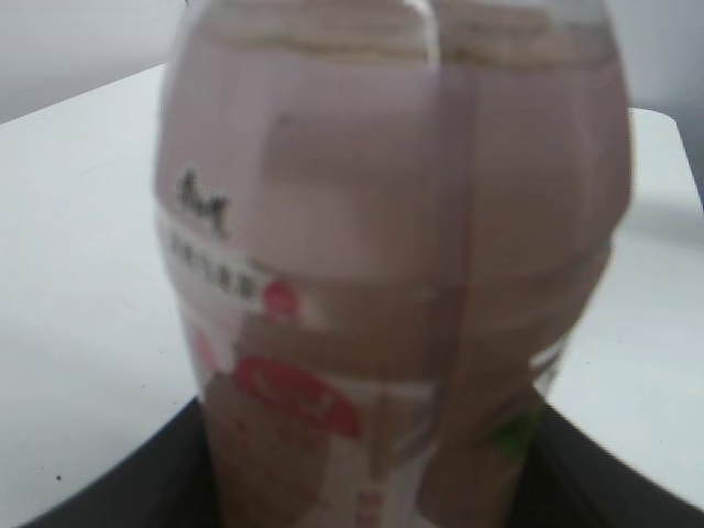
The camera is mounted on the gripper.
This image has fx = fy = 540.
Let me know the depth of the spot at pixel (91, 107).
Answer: 0.407 m
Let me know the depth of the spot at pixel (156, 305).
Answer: 0.249 m
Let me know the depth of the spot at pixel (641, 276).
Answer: 0.272 m
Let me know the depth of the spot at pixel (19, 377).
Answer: 0.211 m
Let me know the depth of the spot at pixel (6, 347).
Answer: 0.222 m
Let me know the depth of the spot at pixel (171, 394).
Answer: 0.210 m
